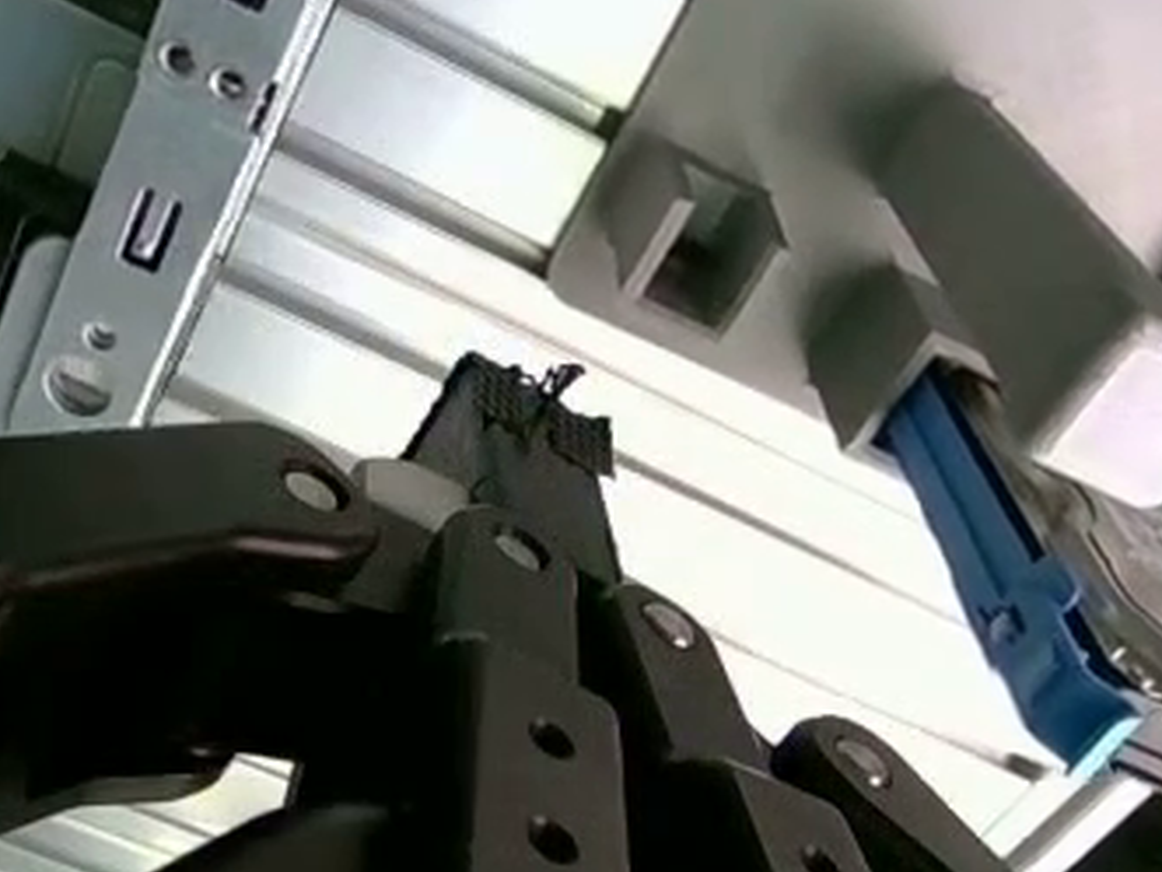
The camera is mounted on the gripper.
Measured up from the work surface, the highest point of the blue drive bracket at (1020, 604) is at 6.5 in.
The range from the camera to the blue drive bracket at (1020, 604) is 10.3 in.
